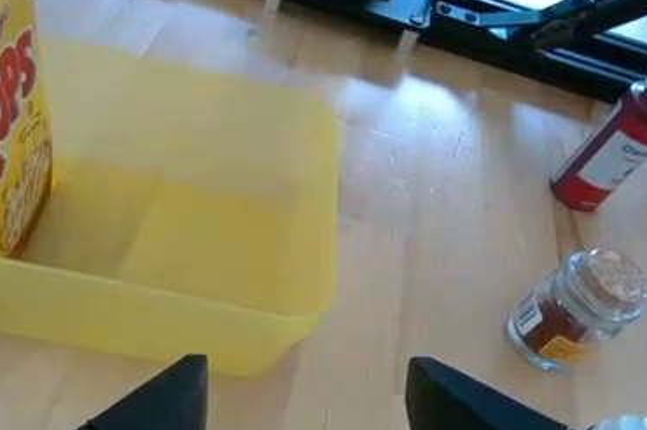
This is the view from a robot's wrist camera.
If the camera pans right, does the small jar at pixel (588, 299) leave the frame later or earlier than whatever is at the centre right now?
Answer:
later
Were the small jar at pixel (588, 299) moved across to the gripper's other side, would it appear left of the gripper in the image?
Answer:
yes
